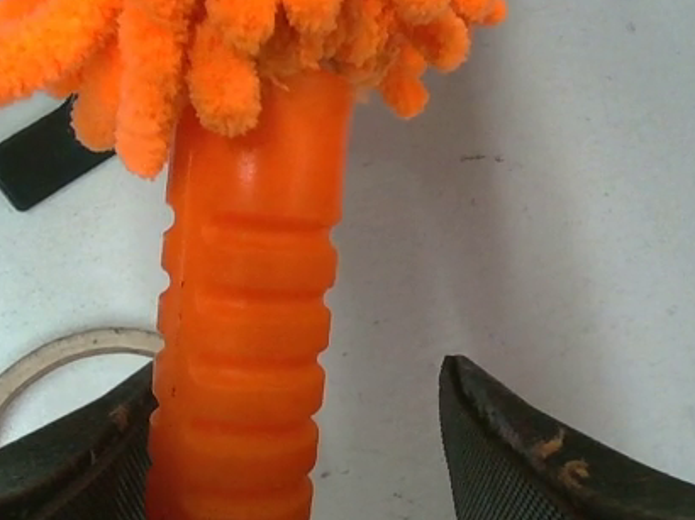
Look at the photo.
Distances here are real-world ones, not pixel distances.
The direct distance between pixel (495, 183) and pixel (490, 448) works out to seven inches.
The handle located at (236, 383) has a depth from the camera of four inches.
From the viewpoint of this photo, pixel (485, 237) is ten inches away.
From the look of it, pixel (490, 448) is four inches from the camera.
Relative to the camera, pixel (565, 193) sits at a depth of eleven inches.
